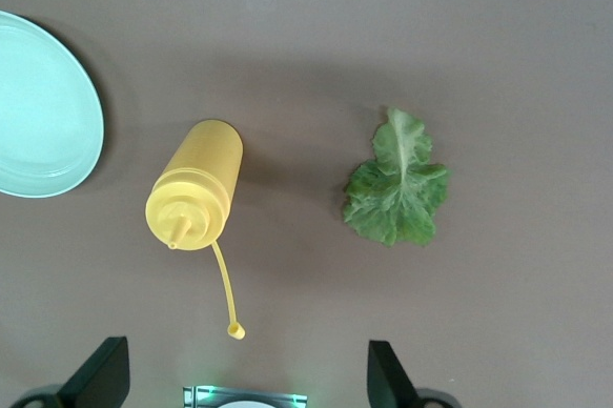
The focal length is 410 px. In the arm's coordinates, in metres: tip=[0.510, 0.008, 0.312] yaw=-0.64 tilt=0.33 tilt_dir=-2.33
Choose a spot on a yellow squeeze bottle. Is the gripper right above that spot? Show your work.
Yellow squeeze bottle: at (188, 203)
Going straight down, the gripper lands at: (276, 132)
Gap right in the image ≈ -0.059 m
Gap up in the image ≈ -0.004 m
Image right, in the arm's axes = (cos(yaw), sin(yaw)) = (cos(-0.64), sin(-0.64)) = (0.802, -0.597)
Image up, in the arm's axes = (-sin(yaw), cos(yaw)) = (0.597, 0.802)
Move = gap right × image right + gap up × image up = -0.059 × (0.802, -0.597) + (-0.004) × (0.597, 0.802) = (-0.050, 0.032) m
Goal = tip + move = (0.510, 0.008) + (-0.050, 0.032) = (0.460, 0.040) m
Length of the move = √((-0.050)² + 0.032²) = 0.059 m
Lined up (within 0.02 m)? 0.059 ≥ 0.02, so no
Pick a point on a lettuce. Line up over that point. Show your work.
Lettuce: at (396, 190)
Going straight down, the gripper lands at: (276, 132)
Gap right in the image ≈ 0.135 m
Gap up in the image ≈ -0.062 m
Image right, in the arm's axes = (cos(yaw), sin(yaw)) = (cos(-0.64), sin(-0.64)) = (0.802, -0.597)
Image up, in the arm's axes = (-sin(yaw), cos(yaw)) = (0.597, 0.802)
Move = gap right × image right + gap up × image up = 0.135 × (0.802, -0.597) + (-0.062) × (0.597, 0.802) = (0.071, -0.130) m
Goal = tip + move = (0.510, 0.008) + (0.071, -0.130) = (0.581, -0.122) m
Length of the move = √(0.071² + (-0.130)²) = 0.148 m
Lined up before moving (within 0.02 m)? 0.148 ≥ 0.02, so no
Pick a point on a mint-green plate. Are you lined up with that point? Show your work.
Mint-green plate: at (22, 120)
Going straight down, the gripper lands at: (276, 132)
Gap right in the image ≈ -0.281 m
Gap up in the image ≈ 0.018 m
Image right, in the arm's axes = (cos(yaw), sin(yaw)) = (cos(-0.64), sin(-0.64)) = (0.802, -0.597)
Image up, in the arm's axes = (-sin(yaw), cos(yaw)) = (0.597, 0.802)
Move = gap right × image right + gap up × image up = -0.281 × (0.802, -0.597) + 0.018 × (0.597, 0.802) = (-0.215, 0.182) m
Goal = tip + move = (0.510, 0.008) + (-0.215, 0.182) = (0.295, 0.190) m
Length of the move = √((-0.215)² + 0.182²) = 0.282 m
Lined up (within 0.02 m)? 0.282 ≥ 0.02, so no
